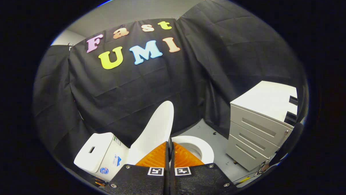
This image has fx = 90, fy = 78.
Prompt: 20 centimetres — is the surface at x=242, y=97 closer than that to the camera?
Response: no

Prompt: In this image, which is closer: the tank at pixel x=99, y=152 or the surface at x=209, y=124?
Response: the tank at pixel x=99, y=152

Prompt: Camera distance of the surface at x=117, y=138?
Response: around 41.8 centimetres

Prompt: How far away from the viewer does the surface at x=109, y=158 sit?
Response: around 26.1 centimetres

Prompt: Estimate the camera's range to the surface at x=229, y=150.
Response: around 49.2 centimetres

